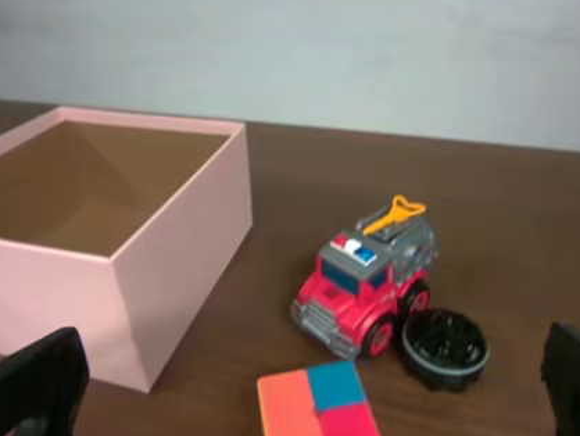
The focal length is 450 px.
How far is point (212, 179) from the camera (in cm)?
32.8
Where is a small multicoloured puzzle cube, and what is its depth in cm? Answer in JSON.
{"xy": [312, 399], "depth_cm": 21.4}
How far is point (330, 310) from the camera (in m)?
0.275
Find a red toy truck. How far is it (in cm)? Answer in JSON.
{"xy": [365, 286], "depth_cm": 27.0}
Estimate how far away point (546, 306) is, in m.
0.335
